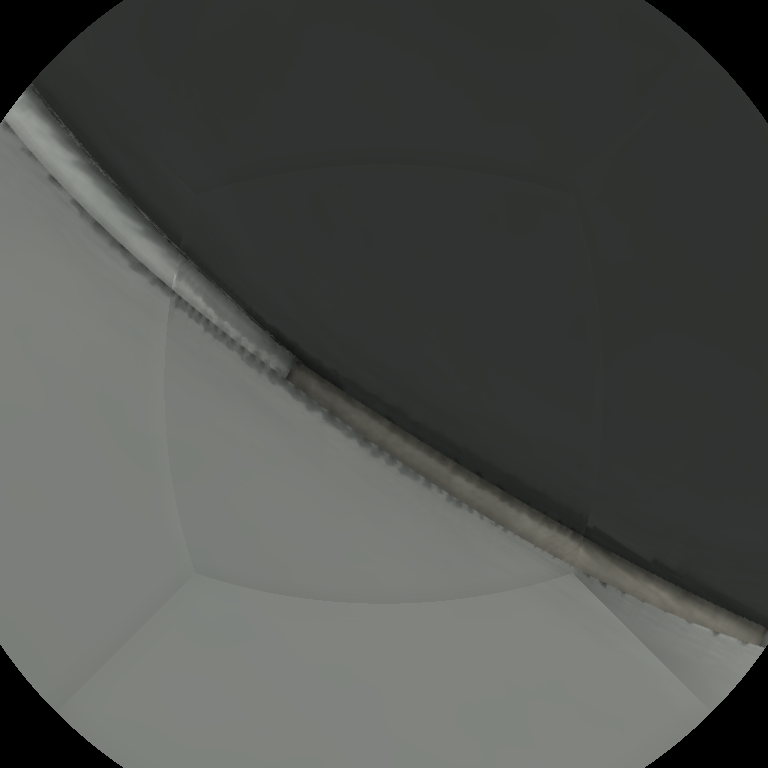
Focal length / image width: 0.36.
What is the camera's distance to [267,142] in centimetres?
9.3

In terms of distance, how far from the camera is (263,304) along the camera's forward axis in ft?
1.654

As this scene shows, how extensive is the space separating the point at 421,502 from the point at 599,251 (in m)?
0.179

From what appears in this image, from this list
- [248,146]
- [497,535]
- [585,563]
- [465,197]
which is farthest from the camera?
[585,563]

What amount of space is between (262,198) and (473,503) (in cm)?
90.9

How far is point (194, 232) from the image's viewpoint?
1.064ft

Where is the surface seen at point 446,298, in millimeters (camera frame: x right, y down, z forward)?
(33, -45, 141)

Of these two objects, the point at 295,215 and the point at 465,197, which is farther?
the point at 295,215

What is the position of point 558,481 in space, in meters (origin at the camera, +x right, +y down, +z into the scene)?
(0.230, 0.129, 0.304)

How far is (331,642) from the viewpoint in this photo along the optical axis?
1.9cm

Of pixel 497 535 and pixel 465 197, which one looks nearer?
pixel 465 197

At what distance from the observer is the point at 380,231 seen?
12.2 cm

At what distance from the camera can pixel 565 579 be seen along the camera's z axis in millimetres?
176

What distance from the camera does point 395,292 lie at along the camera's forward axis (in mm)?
169

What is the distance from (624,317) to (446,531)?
0.406 ft

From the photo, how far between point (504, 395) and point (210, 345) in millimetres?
234

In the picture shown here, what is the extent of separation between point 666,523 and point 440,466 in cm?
74.7

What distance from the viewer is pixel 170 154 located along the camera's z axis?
0.439ft

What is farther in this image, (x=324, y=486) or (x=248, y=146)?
(x=248, y=146)

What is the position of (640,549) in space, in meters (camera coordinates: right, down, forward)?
(0.516, 0.333, 0.320)

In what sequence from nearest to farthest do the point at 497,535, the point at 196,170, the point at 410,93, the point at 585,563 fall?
the point at 410,93 < the point at 196,170 < the point at 497,535 < the point at 585,563

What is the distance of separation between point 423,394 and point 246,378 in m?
0.229

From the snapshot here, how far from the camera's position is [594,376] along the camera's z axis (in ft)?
0.358
